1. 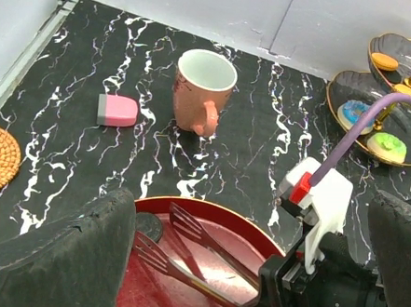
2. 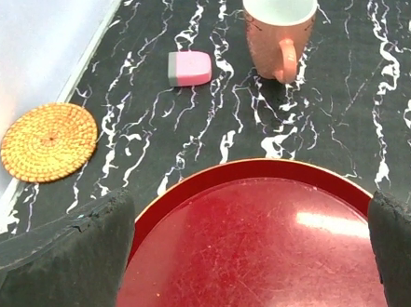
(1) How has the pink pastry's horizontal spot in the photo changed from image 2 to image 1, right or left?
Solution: left
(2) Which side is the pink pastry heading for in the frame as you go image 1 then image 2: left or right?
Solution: right
